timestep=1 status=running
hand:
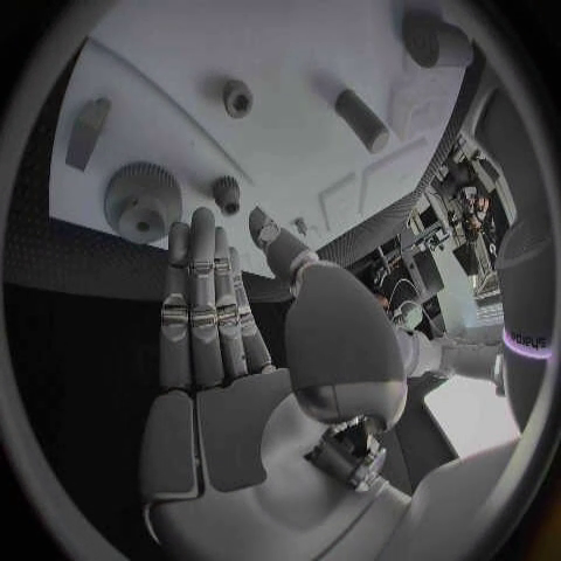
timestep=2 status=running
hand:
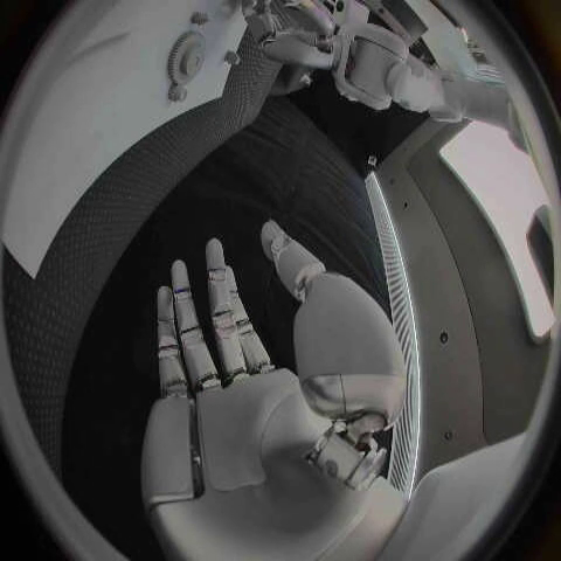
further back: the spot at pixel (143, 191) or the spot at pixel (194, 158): the spot at pixel (194, 158)
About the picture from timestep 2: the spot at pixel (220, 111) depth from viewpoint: 294 mm
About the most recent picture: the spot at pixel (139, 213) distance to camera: 215 mm
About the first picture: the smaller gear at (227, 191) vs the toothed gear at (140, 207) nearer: the toothed gear
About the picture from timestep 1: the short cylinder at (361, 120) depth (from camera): 66 mm
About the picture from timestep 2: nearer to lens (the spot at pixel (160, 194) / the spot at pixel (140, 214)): the spot at pixel (140, 214)
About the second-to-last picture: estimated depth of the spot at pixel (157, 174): 75 mm
